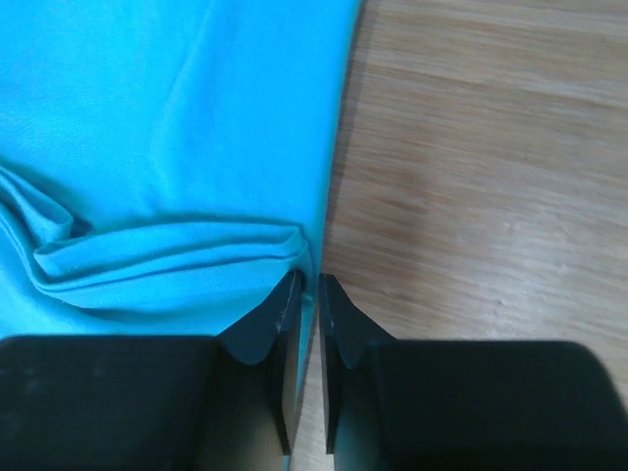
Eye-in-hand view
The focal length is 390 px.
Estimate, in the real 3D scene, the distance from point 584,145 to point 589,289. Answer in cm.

4.7 centimetres.

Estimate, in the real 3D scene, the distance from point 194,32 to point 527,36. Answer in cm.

11.4 centimetres.

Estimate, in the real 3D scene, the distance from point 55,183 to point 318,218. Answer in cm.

12.4 centimetres.

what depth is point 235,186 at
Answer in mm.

152 millimetres.

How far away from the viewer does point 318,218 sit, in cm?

14.6 centimetres.

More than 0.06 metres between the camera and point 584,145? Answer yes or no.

Yes.

